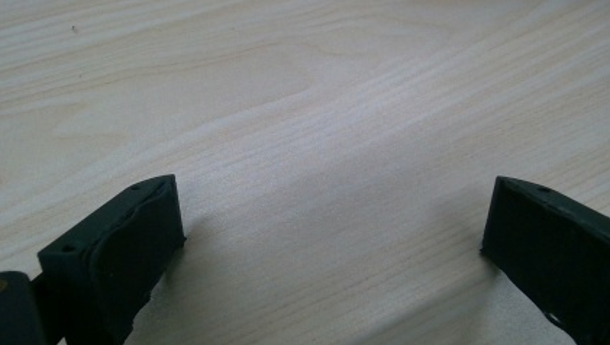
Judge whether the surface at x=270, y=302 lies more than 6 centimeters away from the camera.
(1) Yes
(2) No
1

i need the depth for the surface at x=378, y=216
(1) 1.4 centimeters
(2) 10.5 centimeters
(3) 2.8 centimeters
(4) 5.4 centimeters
2

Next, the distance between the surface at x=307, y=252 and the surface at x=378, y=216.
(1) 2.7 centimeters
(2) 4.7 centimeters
1

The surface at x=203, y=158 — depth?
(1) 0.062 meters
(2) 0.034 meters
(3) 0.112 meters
3

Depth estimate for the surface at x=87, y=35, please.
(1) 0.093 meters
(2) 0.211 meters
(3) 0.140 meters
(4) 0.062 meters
3

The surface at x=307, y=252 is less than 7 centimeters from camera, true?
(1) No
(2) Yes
1

